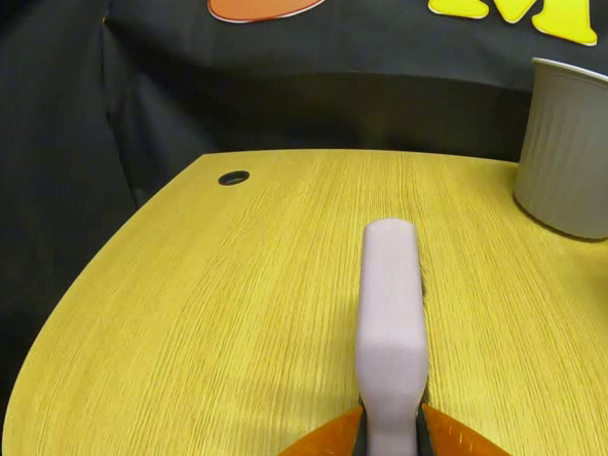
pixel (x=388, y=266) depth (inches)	6.4
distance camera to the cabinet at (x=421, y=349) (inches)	not in this picture
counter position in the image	(x=204, y=333)
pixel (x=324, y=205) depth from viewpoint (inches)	17.1
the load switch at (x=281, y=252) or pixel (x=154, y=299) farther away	not in frame
